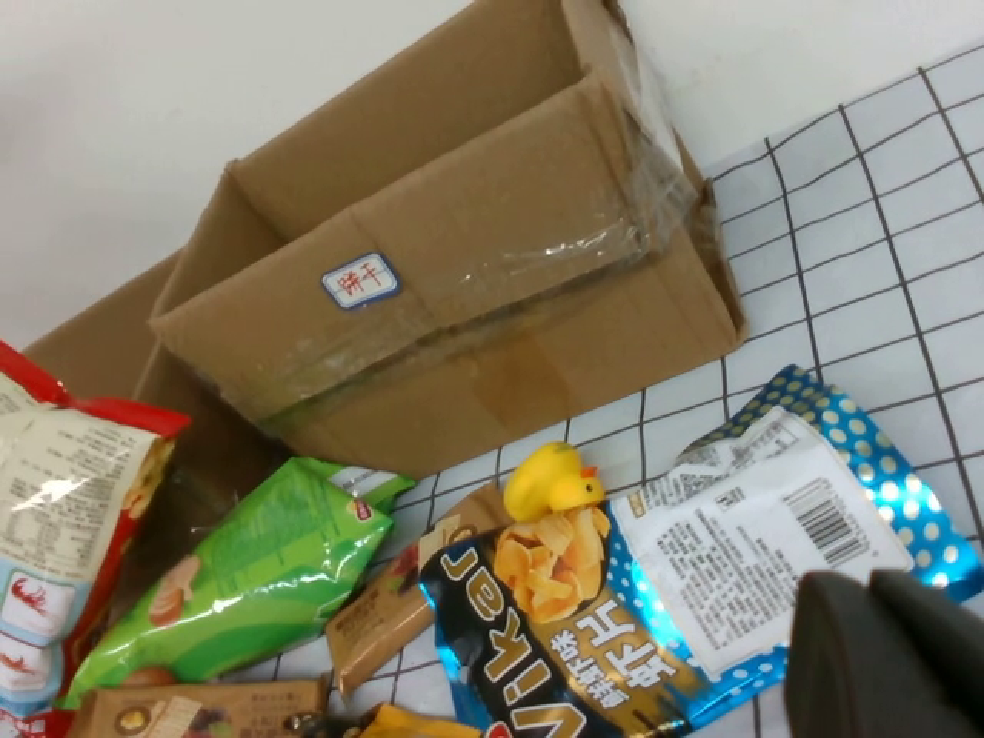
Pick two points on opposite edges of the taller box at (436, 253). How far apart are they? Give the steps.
True span ≈ 29.1 cm
Edge pixels: (195, 368), (676, 141)
Span in the image = √((676 - 195)² + (368 - 141)²) = 532 px
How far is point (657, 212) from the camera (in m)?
0.448
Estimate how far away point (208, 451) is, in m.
0.592
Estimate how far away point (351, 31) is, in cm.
59.4
